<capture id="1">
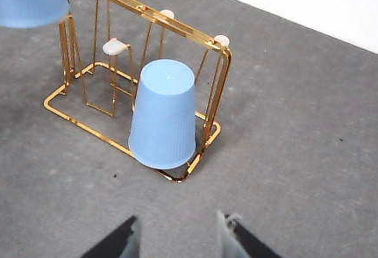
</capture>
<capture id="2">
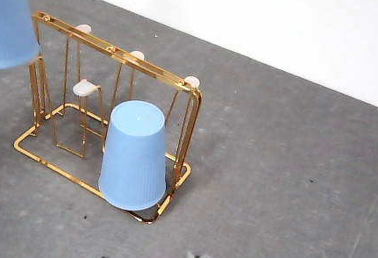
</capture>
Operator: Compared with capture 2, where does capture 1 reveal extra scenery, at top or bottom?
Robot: bottom
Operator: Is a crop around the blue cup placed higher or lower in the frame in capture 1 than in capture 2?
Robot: higher
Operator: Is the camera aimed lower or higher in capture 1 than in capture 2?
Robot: lower
